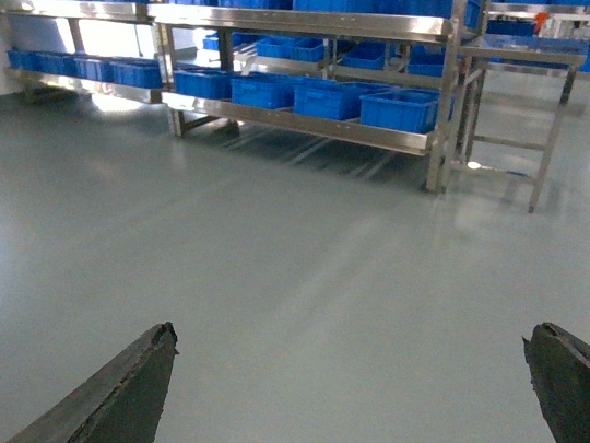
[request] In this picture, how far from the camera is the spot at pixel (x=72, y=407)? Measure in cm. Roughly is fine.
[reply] 7 cm
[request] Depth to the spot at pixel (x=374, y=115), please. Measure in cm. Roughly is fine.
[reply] 233 cm
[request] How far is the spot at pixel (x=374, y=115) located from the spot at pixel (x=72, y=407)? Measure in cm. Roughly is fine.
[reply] 237 cm
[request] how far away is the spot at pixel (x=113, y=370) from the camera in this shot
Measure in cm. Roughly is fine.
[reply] 8 cm
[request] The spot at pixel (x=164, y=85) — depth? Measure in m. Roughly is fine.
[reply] 3.15 m
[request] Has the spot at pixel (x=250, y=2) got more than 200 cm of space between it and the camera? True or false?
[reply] true
